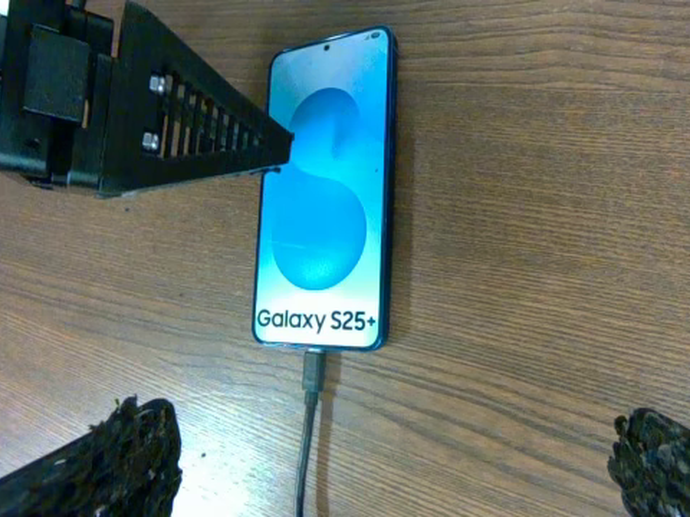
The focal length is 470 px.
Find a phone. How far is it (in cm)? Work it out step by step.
Pixel: (321, 292)
Edge pixels: (319, 348), (333, 37)
Apparent size = √((333 - 319)² + (348 - 37)²) = 311 px
True size ≈ 15.9 cm
Depth = focal length · true size / apparent size = 470 · 15.9 / 311 = 24.0 cm
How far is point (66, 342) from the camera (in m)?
0.306
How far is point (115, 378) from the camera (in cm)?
28.5
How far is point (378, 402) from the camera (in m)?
0.216
